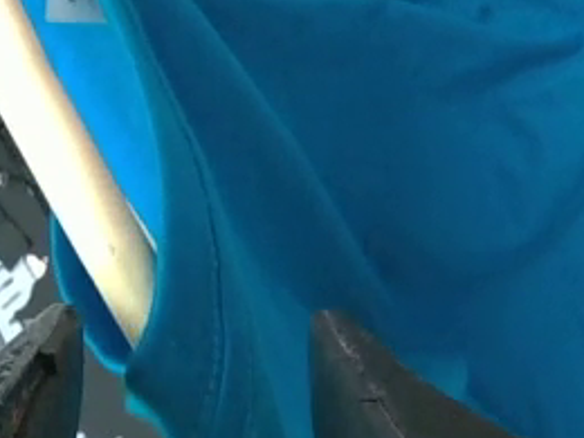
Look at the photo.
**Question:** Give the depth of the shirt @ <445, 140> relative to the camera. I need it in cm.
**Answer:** 45.0 cm.

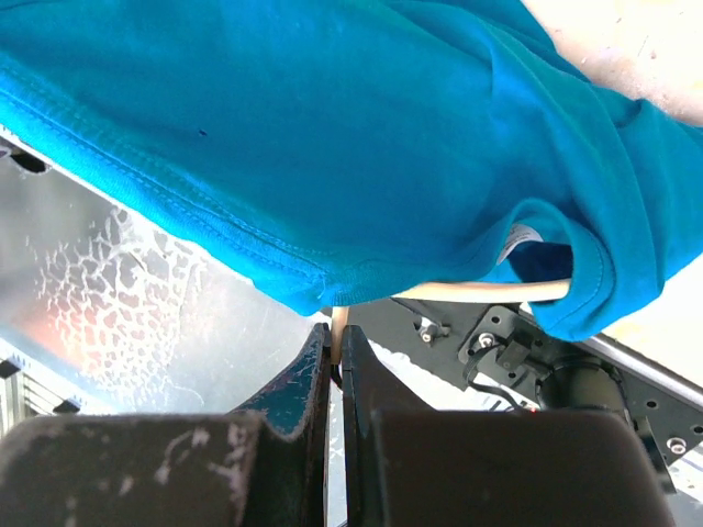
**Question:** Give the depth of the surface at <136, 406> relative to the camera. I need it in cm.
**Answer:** 60.1 cm.

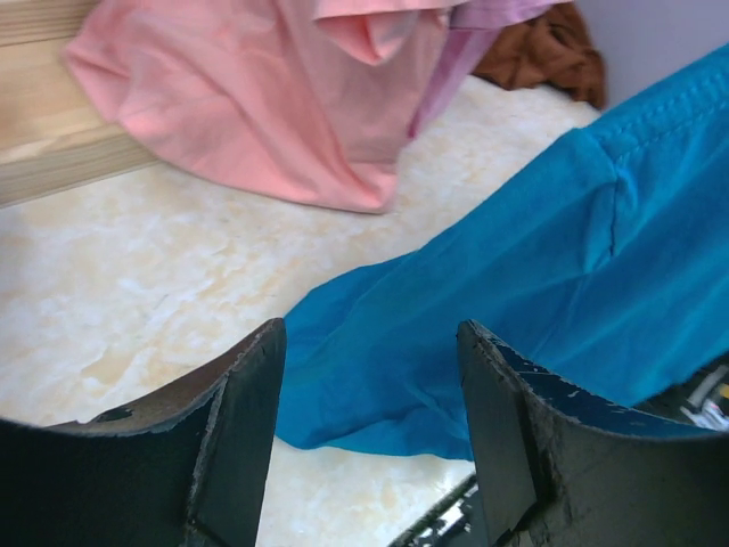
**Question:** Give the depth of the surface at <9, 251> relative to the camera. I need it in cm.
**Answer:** 39.9 cm.

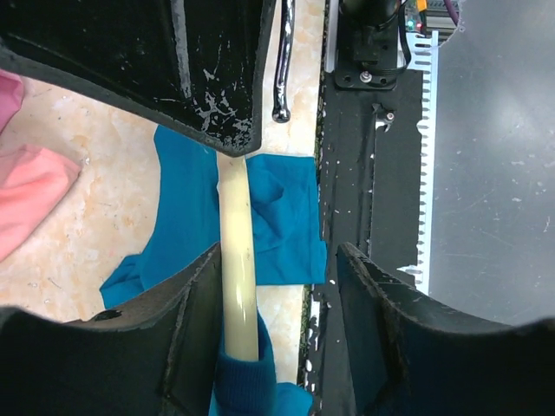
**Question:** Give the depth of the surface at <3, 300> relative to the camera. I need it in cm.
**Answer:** 38.8 cm.

